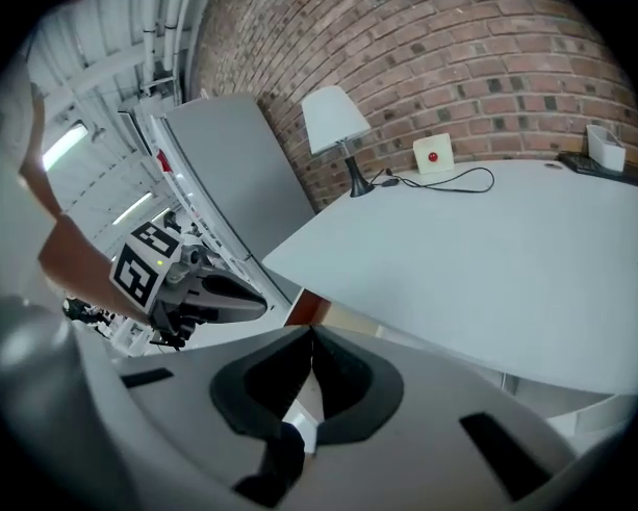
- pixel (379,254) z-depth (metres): 0.248
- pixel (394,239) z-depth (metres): 0.257
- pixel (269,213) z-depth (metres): 0.811
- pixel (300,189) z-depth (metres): 0.928
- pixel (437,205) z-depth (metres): 0.270
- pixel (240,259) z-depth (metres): 0.737
